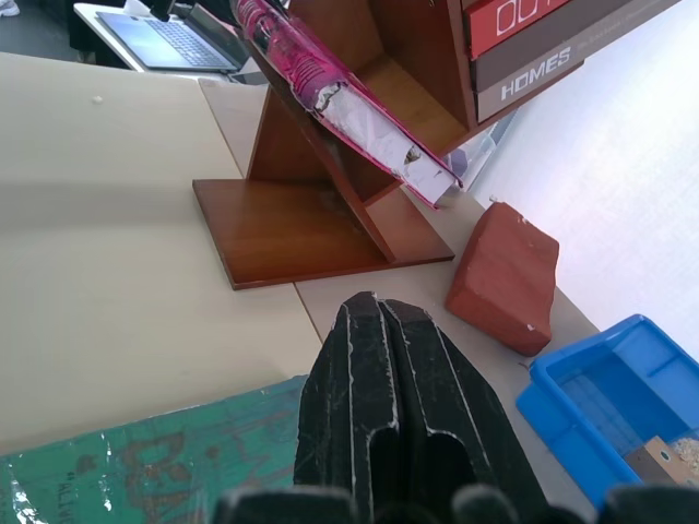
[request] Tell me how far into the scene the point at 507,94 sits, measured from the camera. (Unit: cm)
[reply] about 34.3 cm
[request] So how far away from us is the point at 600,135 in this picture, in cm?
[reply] about 82.7 cm
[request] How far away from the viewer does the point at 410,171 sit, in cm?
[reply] about 26.3 cm
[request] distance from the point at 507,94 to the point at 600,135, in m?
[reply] about 0.616 m
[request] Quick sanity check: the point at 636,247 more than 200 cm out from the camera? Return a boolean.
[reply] false
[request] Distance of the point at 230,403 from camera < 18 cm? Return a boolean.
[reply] false
